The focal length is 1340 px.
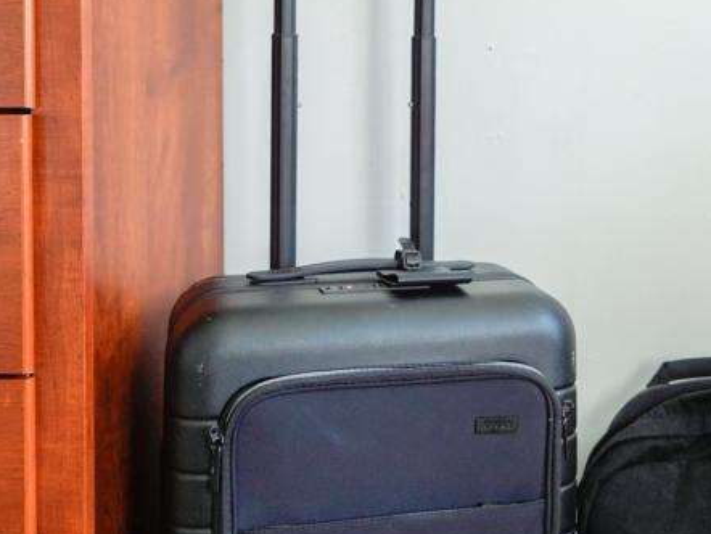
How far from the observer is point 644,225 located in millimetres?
1393

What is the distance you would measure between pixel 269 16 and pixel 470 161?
26 cm

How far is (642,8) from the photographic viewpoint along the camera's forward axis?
4.52 ft

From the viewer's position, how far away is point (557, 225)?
140 cm

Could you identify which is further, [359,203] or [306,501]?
[359,203]

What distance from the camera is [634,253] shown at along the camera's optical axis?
1396 millimetres

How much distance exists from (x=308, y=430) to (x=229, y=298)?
0.40ft

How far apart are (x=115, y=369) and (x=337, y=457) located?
0.64 feet

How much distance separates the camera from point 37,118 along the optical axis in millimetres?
971

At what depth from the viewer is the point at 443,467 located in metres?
1.04

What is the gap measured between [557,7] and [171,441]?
25.5 inches

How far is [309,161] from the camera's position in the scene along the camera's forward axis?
1412 millimetres

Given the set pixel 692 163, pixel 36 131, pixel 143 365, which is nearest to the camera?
pixel 36 131

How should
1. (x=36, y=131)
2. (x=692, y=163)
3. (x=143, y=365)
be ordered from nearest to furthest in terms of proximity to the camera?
(x=36, y=131)
(x=143, y=365)
(x=692, y=163)

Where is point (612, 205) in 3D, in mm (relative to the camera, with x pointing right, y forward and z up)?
(268, 1394, 65)

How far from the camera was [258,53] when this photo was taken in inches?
55.3

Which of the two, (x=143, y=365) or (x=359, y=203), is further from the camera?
(x=359, y=203)

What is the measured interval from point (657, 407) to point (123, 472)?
0.48m

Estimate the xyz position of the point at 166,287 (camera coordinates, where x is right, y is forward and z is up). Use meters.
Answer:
(-0.17, 1.21, -0.02)

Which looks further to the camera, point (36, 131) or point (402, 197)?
point (402, 197)

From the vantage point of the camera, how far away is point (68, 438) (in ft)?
3.23

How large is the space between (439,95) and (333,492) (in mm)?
525

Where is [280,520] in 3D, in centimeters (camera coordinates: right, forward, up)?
(-6, 101, -19)
